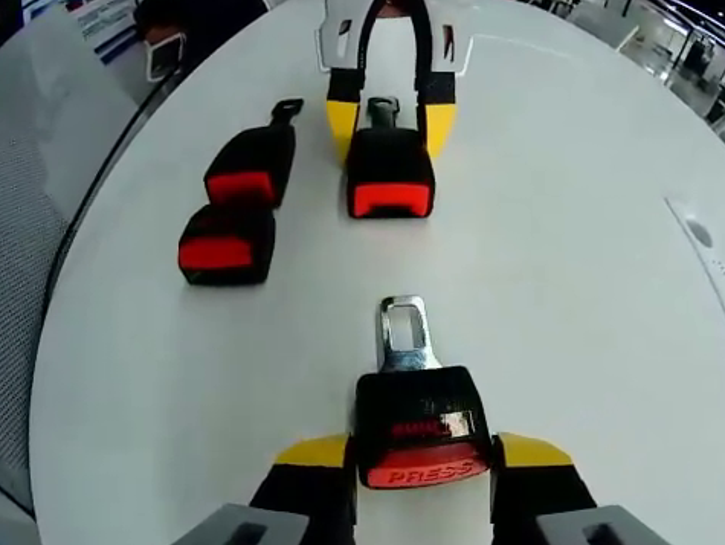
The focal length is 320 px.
> The spot at 153,306 is how far from the camera?
6.5 inches
> The spot at 380,467 is how far from the camera?
3.8 inches
> The spot at 502,385 is how far from the camera?
5.4 inches
